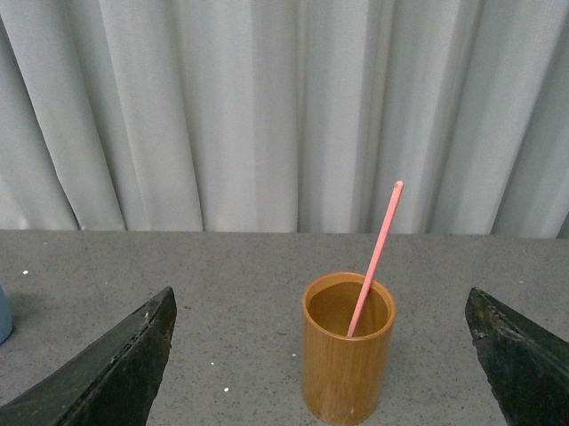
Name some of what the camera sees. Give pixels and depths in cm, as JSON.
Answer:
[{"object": "tan wooden holder", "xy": [347, 358], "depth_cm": 28.5}]

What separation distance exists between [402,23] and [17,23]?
1.699 ft

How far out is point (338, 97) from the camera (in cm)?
53.0

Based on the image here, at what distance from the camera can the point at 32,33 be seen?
464 millimetres

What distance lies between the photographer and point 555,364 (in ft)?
0.23

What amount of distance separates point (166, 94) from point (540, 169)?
0.62 metres

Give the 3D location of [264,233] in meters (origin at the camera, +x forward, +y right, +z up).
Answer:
(0.631, -0.036, -0.030)

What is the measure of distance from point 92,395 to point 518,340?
3.51 inches

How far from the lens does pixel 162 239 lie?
2.024 ft

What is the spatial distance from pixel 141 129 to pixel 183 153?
71 millimetres

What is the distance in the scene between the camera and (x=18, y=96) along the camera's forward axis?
1.708ft

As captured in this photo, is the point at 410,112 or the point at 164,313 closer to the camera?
the point at 164,313

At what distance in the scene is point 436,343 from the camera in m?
0.43

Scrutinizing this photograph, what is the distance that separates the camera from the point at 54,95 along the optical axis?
1.661ft

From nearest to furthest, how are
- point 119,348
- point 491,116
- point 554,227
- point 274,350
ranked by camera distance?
1. point 119,348
2. point 274,350
3. point 491,116
4. point 554,227

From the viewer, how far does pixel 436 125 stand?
0.54 meters

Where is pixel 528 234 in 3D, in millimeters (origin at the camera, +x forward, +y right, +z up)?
(648, 450, -32)

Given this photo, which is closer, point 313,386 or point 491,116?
point 313,386
